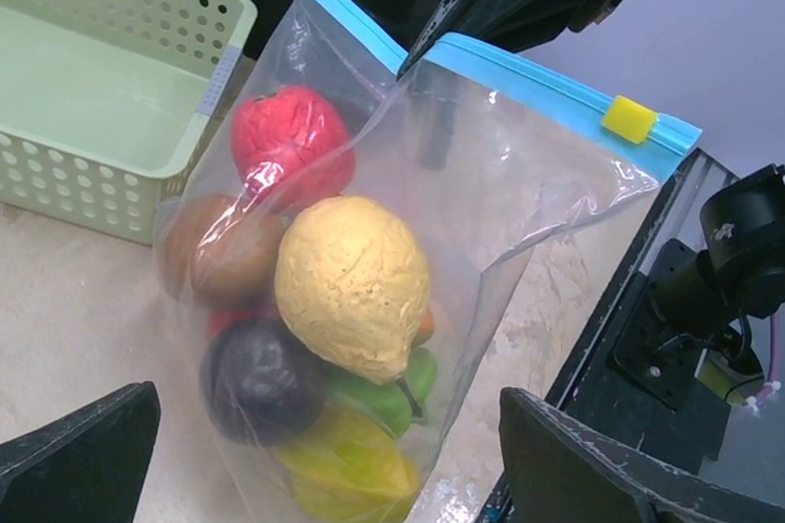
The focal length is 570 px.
Question: On a mirror-reversed display of this view, which side of the blue strip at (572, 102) would the speckled yellow pear show up on, left or right?
Answer: right

Question: To tow the blue strip toward the nearer side edge of the picture, do you pull it left?
Answer: no

